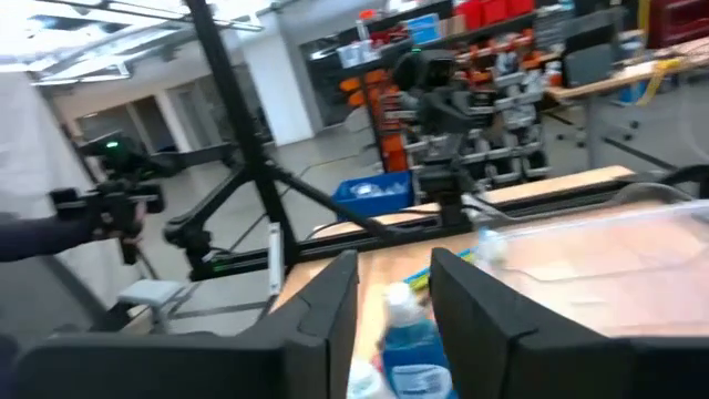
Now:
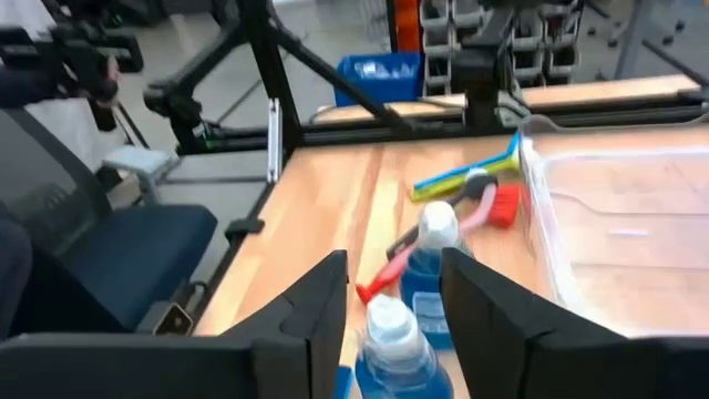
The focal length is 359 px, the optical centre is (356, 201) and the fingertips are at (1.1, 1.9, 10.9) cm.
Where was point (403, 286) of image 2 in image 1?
[385, 363]
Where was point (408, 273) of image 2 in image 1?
[387, 351]
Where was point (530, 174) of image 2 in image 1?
[488, 258]
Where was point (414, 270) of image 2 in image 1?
[392, 347]
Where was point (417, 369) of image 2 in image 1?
out of view
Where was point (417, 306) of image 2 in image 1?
[397, 382]
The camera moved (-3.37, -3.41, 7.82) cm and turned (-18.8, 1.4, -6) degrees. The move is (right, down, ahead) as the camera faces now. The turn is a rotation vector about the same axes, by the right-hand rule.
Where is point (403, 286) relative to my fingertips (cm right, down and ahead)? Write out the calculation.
Match in image 1: (385, 363)
Lens distortion: small
Without the rotation = (385, 363) rotated by (18.8, -1.4, 6) degrees = (364, 237)
Parallax in y = 237 - 286 = -49 px
Pixels from centre = 237 - 201 = 36 px
Depth = (focal length × move down - pixels from centre × move ahead) / parallax = (359 × (-3.41) - 36 × 7.82) / (-49) = (-1224.19 - 281.52) / (-49) = -1505.71 / (-49) = 30.7 cm
Right of the camera = (x - centre x) × depth / focal length = (403 - 356) × 30.7 / 359 = 4.0 cm
Down from the camera = (y - centre y) × depth / focal length = (286 - 201) × 30.7 / 359 = 7.3 cm
Offset = (right, down, depth) - fingertips = (4.0, 7.3, 30.7) - (1.1, 1.9, 10.9) = (2.9, 5.4, 19.8) cm
Would the fingertips close on that exact spot? no
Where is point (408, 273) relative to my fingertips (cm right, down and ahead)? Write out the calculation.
Match in image 1: (387, 351)
Lens distortion: small
Without the rotation = (387, 351) rotated by (18.8, -1.4, 6) degrees = (367, 227)
Parallax in y = 227 - 273 = -46 px
Pixels from centre = 227 - 201 = 26 px
Depth = (focal length × move down - pixels from centre × move ahead) / parallax = (359 × (-3.41) - 26 × 7.82) / (-46) = (-1224.19 - 203.32) / (-46) = -1427.51 / (-46) = 31.0 cm
Right of the camera = (x - centre x) × depth / focal length = (408 - 356) × 31.0 / 359 = 4.5 cm
Down from the camera = (y - centre y) × depth / focal length = (273 - 201) × 31.0 / 359 = 6.2 cm
Offset = (right, down, depth) - fingertips = (4.5, 6.2, 31.0) - (1.1, 1.9, 10.9) = (3.4, 4.3, 20.1) cm
Would the fingertips close on that exact spot? no
